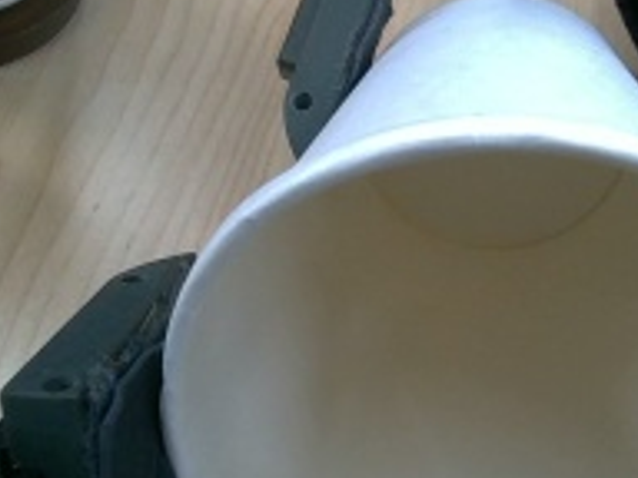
Looking at this photo, what's the depth of the spot at column 4, row 469, in m? Tell me briefly.
The estimated depth of the spot at column 4, row 469 from the camera is 0.064 m.

Looking at this photo, what's the depth of the spot at column 64, row 84, in m? Tell me briefly.
The estimated depth of the spot at column 64, row 84 from the camera is 0.268 m.

Looking at this photo, what's the depth of the spot at column 71, row 51, in m? Tell me briefly.
The estimated depth of the spot at column 71, row 51 from the camera is 0.277 m.

Looking at this photo, what's the depth of the spot at column 64, row 200, in m? Tell me briefly.
The estimated depth of the spot at column 64, row 200 from the camera is 0.242 m.

Looking at this photo, what's the depth of the spot at column 131, row 91, in m? Tell me briefly.
The estimated depth of the spot at column 131, row 91 from the camera is 0.273 m.

